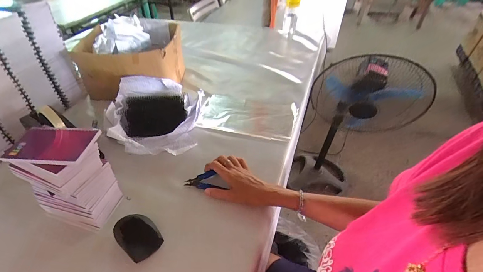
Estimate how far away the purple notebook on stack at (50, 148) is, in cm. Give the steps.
Edge pixels: (0, 159), (100, 131)
Physical span ≈ 17.4 cm
Span in pixels = sqrt((100 - 0)^2 + (159 - 131)^2) = 104 px
Focal length ≈ 240 px
Depth = focal length * physical span / span in pixels = 240 * 17.4 / 104 = 40.2 cm
